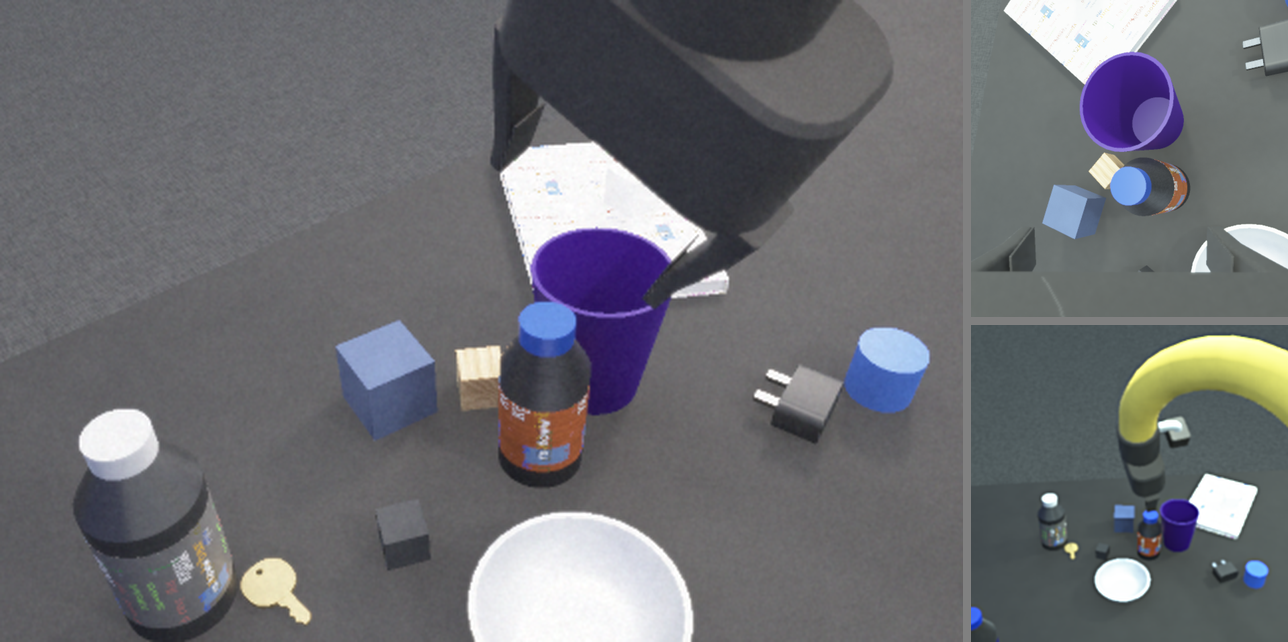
Q: Distance from the cup near (1131, 104) to the bottle near (1150, 187)?
A: 0.132 metres
Q: Answer this for the image: the charger near (1277, 47) closer to the camera than the book near (1089, 26)?
A: yes
Q: Please tell me the depth of the surface at (1151, 17) as seen from the camera.
A: 0.365 metres
Q: Give me the range from the camera to the cup near (1131, 104).
A: 0.359 metres
Q: What's farther from the viewpoint: the bottle near (1150, 187) or the cube near (1073, 211)?
A: the cube
